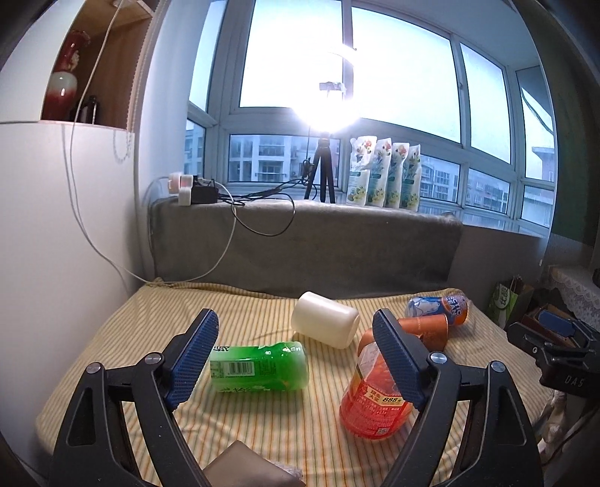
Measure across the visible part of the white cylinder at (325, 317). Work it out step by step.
True span ≈ 6.6 cm
Opposite edges: (317, 340), (332, 300)
Span in pixels = √((332 − 317)² + (340 − 300)²) = 43 px
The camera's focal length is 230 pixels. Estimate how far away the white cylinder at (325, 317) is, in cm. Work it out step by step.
Depth = focal length × true span ÷ span in pixels = 230 × 6.6 ÷ 43 = 35.3 cm
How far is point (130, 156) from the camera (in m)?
0.43
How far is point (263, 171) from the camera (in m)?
1.22
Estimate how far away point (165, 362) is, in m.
0.07
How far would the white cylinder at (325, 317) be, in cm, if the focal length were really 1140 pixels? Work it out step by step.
Depth = focal length × true span ÷ span in pixels = 1140 × 6.6 ÷ 43 = 175.0 cm
